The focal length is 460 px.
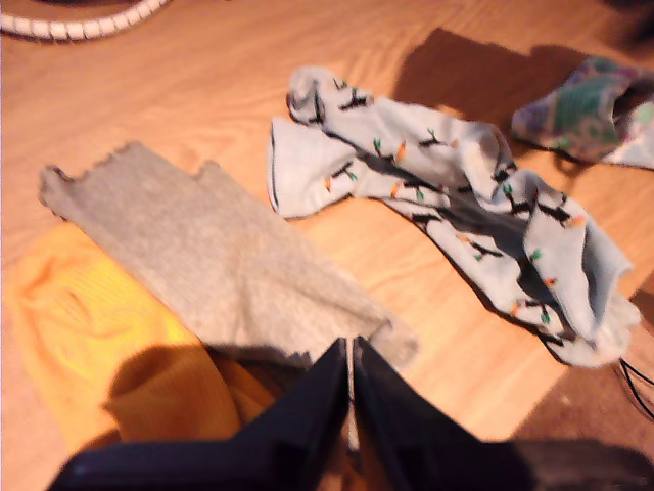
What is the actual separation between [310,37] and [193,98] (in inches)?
4.85

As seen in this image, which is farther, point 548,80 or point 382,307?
point 548,80

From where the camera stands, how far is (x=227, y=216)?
29.4 centimetres

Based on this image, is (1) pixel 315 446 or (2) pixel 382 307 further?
(2) pixel 382 307

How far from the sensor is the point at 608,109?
326mm

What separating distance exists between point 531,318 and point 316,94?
0.215 metres

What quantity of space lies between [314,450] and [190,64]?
36.5cm

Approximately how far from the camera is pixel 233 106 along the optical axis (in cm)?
36.0

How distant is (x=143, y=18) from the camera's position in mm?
387

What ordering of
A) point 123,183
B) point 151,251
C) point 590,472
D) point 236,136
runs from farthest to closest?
point 236,136 > point 123,183 > point 151,251 > point 590,472

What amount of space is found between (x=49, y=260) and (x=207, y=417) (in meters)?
0.132

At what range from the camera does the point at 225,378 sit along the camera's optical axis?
0.799ft

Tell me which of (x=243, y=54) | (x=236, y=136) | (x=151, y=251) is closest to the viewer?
(x=151, y=251)

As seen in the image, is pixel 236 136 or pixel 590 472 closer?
pixel 590 472

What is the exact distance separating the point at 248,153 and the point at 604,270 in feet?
0.805

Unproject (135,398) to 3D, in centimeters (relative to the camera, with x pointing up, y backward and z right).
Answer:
(-6.8, -21.6, -9.2)

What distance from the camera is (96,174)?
30.4cm

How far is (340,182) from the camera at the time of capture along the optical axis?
0.314 metres

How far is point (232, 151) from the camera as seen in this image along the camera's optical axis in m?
0.339

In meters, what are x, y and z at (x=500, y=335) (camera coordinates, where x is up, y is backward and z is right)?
(-0.054, -0.297, 0.106)

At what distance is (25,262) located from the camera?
0.259 meters

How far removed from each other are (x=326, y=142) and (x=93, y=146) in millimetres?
163

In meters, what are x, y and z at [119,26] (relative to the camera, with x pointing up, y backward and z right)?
(0.181, -0.374, -0.173)
